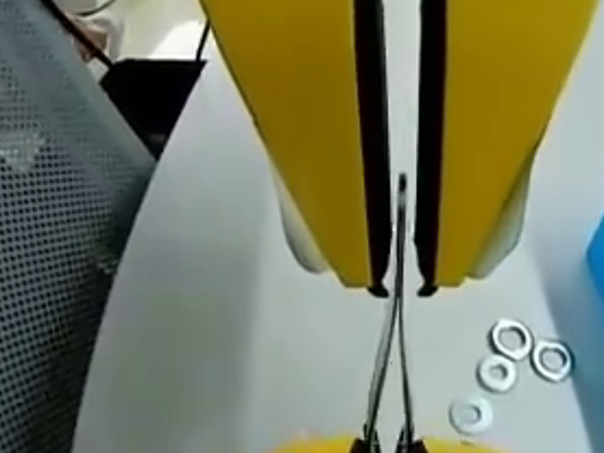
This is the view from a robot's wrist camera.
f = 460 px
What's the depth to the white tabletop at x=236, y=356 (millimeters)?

174 mm

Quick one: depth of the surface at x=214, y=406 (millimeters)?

159 mm

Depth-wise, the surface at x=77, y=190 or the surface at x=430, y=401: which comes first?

the surface at x=430, y=401

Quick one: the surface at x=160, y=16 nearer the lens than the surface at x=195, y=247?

no

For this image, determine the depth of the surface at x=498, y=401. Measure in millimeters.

151 mm

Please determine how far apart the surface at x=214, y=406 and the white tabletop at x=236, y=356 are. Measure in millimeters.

22 mm

